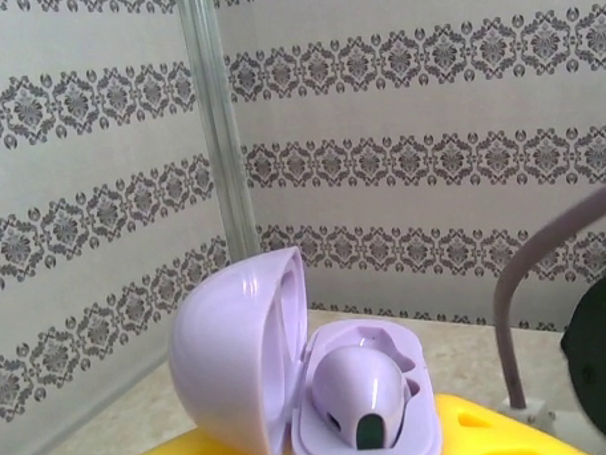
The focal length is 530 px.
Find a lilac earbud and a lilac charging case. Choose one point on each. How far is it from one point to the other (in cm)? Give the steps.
Lilac earbud: pixel (359, 390), depth ≈ 6.6 cm
Lilac charging case: pixel (243, 359), depth ≈ 6.2 cm
Difference in the image plane ≈ 1.5 cm
Depth difference = 6.6 − 6.2 = 0.4 cm
Distance = √(difference in the image plane² + depth difference²) = √(1.5² + 0.4²) = 1.6 cm
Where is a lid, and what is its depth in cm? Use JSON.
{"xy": [241, 326], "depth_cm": 6.6}
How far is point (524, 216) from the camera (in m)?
0.681
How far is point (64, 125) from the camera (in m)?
0.590
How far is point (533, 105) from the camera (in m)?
0.630
